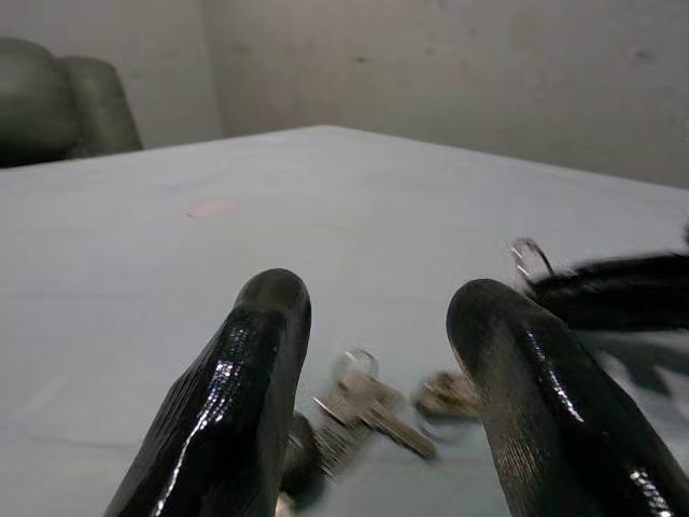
Depth estimate for the keys located at (371, 404), please. Use cm. Answer in a sentence.
=> The estimated depth of the keys located at (371, 404) from the camera is 20.0 centimetres.
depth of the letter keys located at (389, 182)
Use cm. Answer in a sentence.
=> I can't tell, because I don't see any letter keys.
How far away does the spot at pixel (443, 487) sit from the point where this was shot? Use cm. Answer in a sentence.
=> The spot at pixel (443, 487) is at a depth of 16.6 centimetres.
